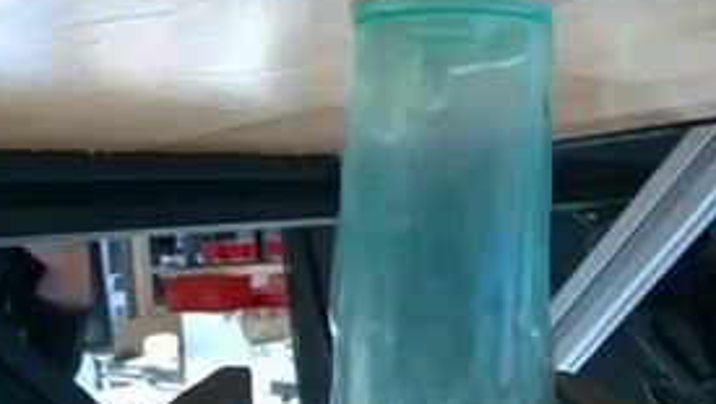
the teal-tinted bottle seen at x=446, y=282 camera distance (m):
0.08
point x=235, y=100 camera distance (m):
0.14
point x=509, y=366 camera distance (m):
0.08
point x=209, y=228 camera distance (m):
0.22
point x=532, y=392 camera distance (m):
0.09
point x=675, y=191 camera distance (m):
0.28
